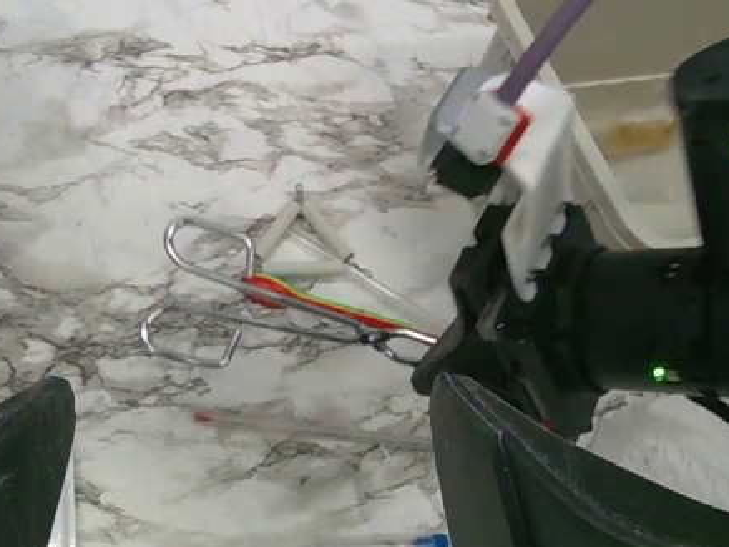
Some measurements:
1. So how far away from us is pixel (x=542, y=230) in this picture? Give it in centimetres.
28.7
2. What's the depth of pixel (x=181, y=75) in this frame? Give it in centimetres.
54.3
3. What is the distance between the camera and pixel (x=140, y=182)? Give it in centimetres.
48.9
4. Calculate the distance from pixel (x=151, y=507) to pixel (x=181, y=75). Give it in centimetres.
32.1
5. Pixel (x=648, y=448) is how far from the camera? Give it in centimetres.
51.5
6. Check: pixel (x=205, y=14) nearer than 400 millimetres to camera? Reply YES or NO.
NO
